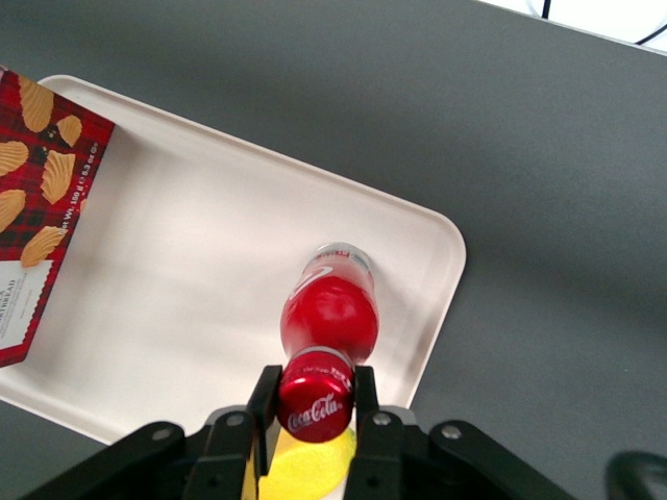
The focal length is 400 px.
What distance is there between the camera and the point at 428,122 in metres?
0.32

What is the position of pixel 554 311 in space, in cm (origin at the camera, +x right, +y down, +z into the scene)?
(16.9, 4.8, 31.1)

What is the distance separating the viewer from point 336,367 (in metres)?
0.14

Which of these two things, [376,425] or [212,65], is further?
[212,65]

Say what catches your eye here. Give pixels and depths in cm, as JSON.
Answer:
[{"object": "tray", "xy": [188, 271], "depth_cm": 32.8}]

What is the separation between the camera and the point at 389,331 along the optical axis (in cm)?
31.7

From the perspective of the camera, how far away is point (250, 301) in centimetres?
32.5

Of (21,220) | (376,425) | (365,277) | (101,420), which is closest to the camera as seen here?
(376,425)

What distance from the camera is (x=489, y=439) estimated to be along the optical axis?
98mm

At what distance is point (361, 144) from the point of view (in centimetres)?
32.0

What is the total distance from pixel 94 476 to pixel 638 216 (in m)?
0.37

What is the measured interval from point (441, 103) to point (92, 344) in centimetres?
34.7

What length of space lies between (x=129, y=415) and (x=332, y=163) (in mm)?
267

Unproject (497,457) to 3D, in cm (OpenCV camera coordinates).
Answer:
(3.6, 4.7, 9.0)

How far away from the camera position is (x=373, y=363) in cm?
31.7

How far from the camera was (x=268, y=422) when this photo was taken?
0.13 metres

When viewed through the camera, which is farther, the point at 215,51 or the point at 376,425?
the point at 215,51

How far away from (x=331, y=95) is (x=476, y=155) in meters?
0.12
